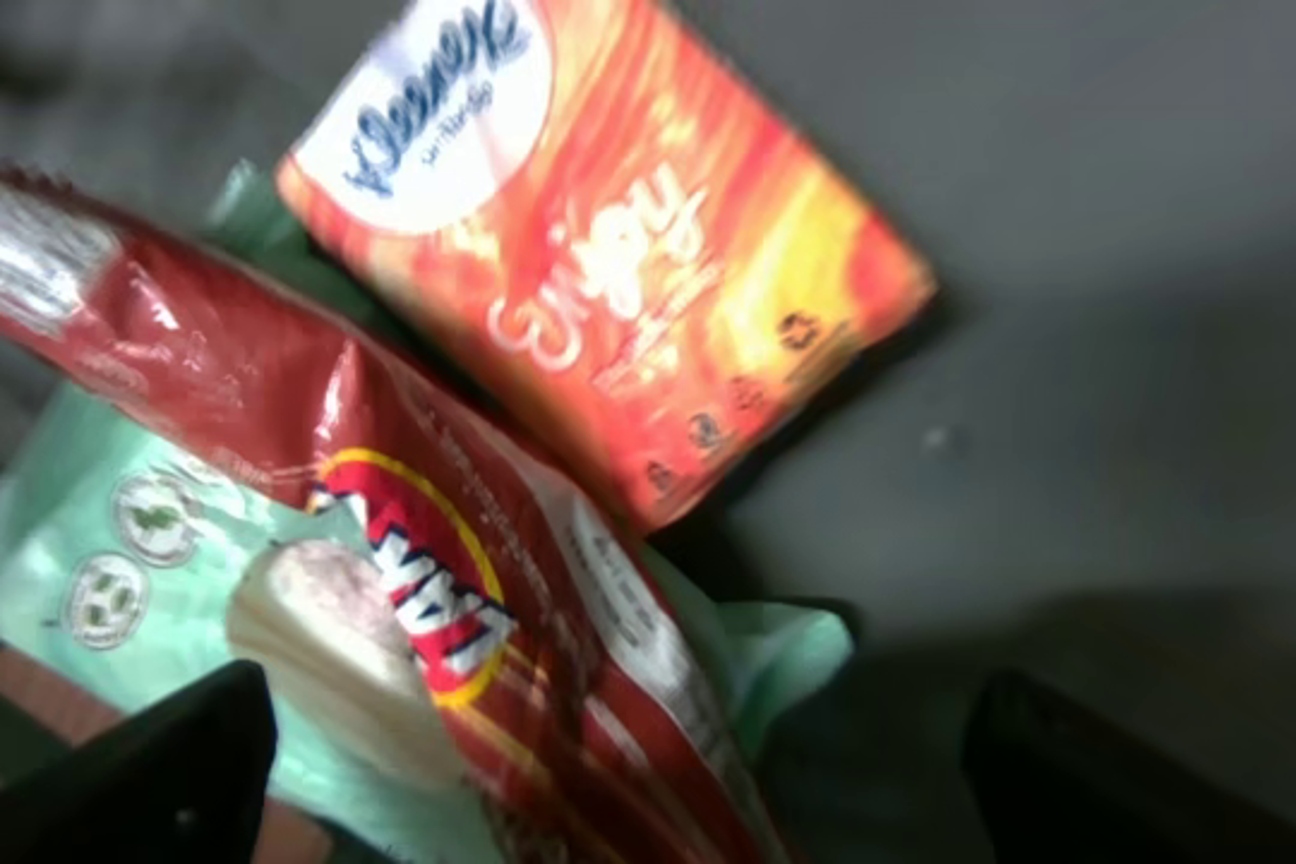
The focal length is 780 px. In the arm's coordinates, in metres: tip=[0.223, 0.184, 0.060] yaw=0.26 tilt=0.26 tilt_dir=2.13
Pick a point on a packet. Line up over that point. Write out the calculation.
Packet: pixel (548, 171)
Where the gripper would land: (607, 709)
Offset right in the picture ~ -0.011 m
Offset up in the picture ~ 0.065 m
Picture right, in the arm's axes = (cos(yaw), sin(yaw)) = (cos(0.26), sin(0.26)) = (0.966, 0.257)
Picture up, in the arm's axes = (-sin(yaw), cos(yaw)) = (-0.257, 0.966)
Move = offset right * picture right + offset up * picture up = -0.011 * (0.966, 0.257) + 0.065 * (-0.257, 0.966) = (-0.027, 0.060) m
Target = tip + move = (0.223, 0.184) + (-0.027, 0.060) = (0.196, 0.244) m
Length of the move = sqrt((-0.027)**2 + 0.060**2) = 0.066 m
Lined up before the move (within 0.02 m)? 0.066 >= 0.02, so no
